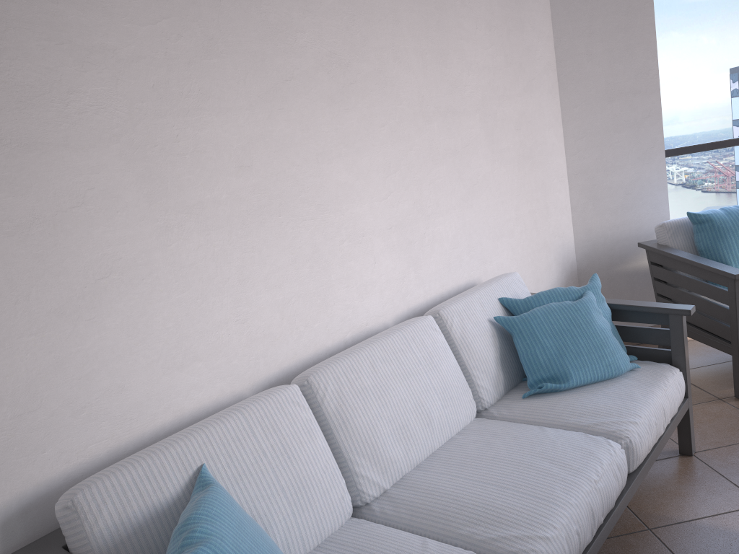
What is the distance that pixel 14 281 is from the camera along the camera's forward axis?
4.43 ft

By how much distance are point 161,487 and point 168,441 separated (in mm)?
117

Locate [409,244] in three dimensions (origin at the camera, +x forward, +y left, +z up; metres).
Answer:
(2.45, -0.15, 0.12)

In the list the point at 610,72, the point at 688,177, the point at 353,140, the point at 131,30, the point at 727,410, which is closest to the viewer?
the point at 131,30

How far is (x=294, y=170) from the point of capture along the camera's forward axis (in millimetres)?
1982

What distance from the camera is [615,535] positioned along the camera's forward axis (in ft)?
6.87

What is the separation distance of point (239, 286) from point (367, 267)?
0.57 meters

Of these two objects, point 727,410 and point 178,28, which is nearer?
point 178,28

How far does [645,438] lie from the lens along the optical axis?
2009 mm

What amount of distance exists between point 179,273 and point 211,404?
367 millimetres

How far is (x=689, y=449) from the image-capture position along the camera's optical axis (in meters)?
2.49

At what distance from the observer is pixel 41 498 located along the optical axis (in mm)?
1391

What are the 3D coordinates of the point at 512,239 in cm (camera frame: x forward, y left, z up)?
(310, -69, 18)

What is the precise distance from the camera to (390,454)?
72.1 inches

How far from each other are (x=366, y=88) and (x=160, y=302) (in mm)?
1098

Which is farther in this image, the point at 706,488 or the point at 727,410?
the point at 727,410

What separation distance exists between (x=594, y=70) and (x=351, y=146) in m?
2.01

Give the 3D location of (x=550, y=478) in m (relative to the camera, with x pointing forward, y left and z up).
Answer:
(1.72, -0.49, -0.54)

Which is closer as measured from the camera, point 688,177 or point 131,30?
point 131,30

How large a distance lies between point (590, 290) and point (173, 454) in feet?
5.65

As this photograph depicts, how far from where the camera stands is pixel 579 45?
11.5 feet

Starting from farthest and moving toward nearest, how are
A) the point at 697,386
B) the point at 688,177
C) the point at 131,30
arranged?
the point at 688,177, the point at 697,386, the point at 131,30

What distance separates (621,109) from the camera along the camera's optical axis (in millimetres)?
3596
